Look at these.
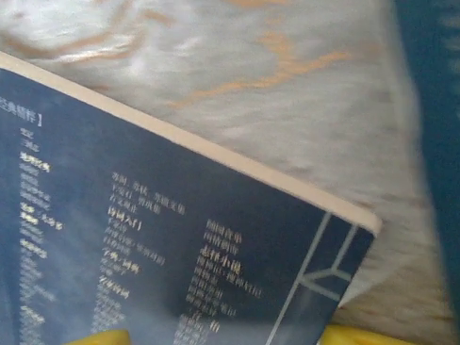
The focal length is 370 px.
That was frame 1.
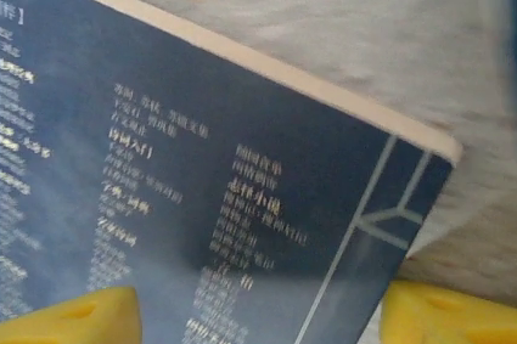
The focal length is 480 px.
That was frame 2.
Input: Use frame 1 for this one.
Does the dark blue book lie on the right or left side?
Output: left
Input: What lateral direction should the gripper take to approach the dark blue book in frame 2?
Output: left
